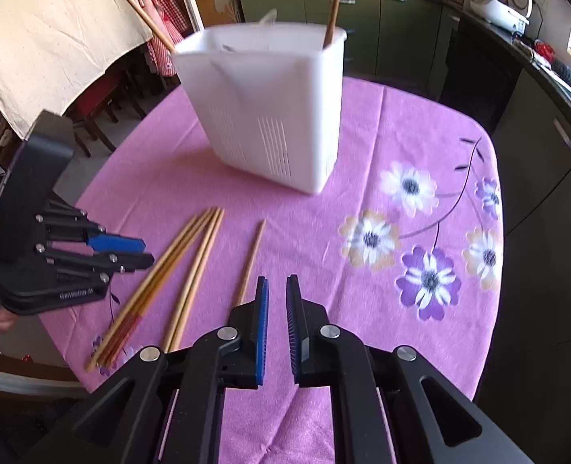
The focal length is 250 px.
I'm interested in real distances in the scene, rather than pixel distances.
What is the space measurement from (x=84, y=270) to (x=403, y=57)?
1872 millimetres

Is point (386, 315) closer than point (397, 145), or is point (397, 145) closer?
point (386, 315)

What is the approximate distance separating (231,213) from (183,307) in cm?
11.0

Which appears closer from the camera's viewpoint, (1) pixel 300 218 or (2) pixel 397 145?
(1) pixel 300 218

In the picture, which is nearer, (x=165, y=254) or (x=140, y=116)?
(x=165, y=254)

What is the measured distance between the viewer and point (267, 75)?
14.0cm

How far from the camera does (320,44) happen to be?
14.9cm

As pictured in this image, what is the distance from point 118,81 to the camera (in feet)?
4.03

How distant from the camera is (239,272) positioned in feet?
0.76

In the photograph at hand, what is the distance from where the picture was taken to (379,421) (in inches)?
1.71

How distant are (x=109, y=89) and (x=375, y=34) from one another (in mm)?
1825

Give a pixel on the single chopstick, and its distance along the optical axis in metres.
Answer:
(251, 262), 0.231 metres

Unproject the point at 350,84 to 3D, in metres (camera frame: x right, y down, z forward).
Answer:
(0.111, -0.244, 0.351)

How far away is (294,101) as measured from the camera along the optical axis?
0.500ft

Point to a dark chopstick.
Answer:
(333,4)

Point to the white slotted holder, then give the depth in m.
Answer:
(267, 120), 0.183 m

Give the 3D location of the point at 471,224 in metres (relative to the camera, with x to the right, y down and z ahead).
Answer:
(0.210, -0.007, 0.223)

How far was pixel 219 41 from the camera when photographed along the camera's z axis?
0.592ft

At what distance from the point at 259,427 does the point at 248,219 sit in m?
0.20

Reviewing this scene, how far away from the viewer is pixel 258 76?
0.470 ft
